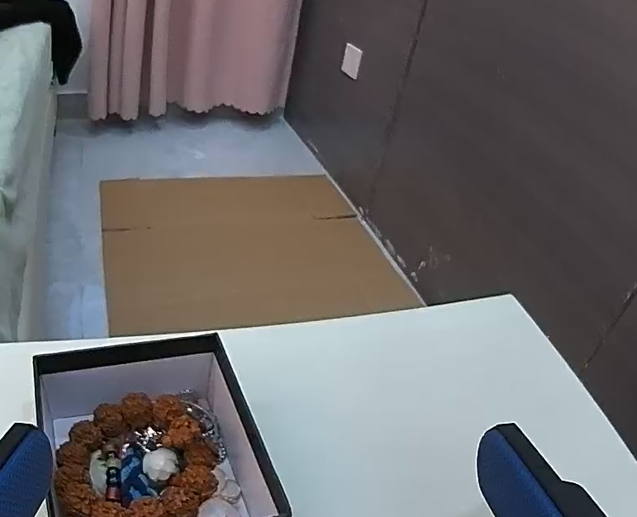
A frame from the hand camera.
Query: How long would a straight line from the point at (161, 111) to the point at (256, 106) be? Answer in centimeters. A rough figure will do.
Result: 33 cm
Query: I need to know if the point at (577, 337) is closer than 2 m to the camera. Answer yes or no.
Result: Yes
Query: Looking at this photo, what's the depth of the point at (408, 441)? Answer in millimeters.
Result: 314 mm
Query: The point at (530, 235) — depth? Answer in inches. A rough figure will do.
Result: 34 in
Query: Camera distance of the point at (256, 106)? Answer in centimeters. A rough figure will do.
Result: 171 cm
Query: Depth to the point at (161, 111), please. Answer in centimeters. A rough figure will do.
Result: 157 cm
